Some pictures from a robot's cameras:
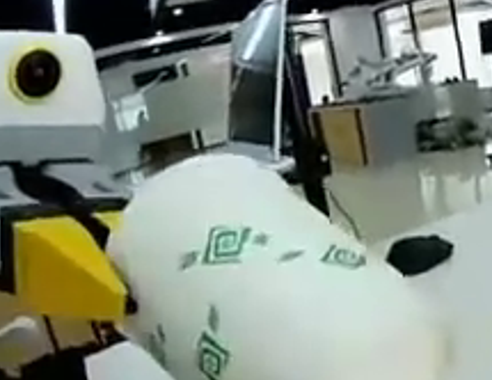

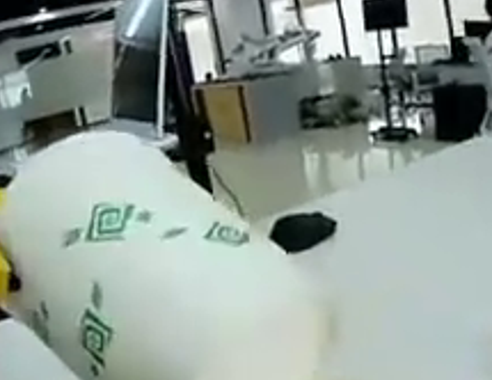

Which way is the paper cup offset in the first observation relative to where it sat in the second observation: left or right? right
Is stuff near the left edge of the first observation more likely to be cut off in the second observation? yes
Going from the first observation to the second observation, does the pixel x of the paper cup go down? yes
